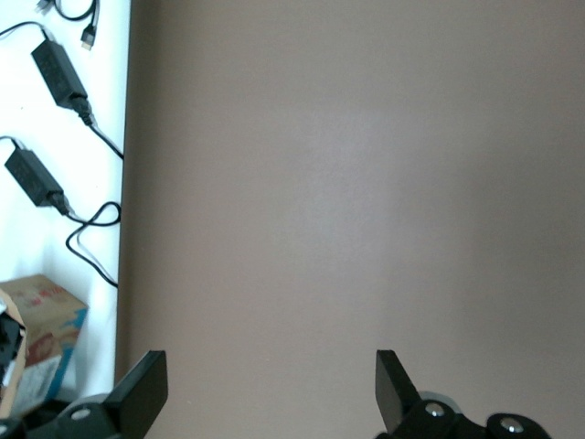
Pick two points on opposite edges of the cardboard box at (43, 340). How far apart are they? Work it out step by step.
Actual size ~ 20.4 cm
Edges: (43, 276), (43, 401)
Apparent size = 401 - 276 = 125 px
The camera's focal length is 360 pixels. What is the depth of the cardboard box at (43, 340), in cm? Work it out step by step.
Depth = focal length * actual size / apparent size = 360 * 20.4 / 125 = 58.8 cm
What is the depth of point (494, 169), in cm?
43.9
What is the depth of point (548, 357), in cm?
43.5
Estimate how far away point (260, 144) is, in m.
0.524
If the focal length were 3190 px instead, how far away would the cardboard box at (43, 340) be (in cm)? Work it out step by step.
Depth = focal length * actual size / apparent size = 3190 * 20.4 / 125 = 520.6 cm
